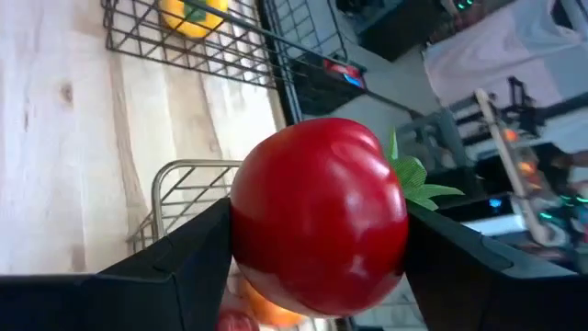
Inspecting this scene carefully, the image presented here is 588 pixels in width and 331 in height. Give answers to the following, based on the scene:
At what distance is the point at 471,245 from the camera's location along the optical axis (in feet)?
0.235

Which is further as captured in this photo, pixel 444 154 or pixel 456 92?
pixel 456 92

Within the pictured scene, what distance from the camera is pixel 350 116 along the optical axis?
2439 mm

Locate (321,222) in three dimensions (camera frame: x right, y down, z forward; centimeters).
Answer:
(0.7, 1.5, 7.9)

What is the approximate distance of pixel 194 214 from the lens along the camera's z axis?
31.1 cm

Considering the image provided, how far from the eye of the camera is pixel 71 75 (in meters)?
0.270

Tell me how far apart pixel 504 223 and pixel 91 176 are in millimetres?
1452

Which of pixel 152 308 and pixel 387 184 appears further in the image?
pixel 387 184

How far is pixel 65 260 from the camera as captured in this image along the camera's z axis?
0.739 ft

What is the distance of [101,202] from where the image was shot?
10.02 inches

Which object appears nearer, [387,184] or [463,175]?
[387,184]

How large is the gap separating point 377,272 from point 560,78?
13.507 feet

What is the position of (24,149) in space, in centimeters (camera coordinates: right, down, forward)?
(-20.6, -1.1, 23.0)

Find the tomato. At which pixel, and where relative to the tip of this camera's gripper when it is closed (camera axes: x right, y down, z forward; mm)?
[319, 214], offset (-4, -5, -30)

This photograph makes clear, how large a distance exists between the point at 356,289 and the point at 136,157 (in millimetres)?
268

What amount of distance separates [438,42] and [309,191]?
4416 millimetres

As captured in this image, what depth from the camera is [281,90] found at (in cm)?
47.6

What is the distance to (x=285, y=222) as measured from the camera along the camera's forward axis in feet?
0.266
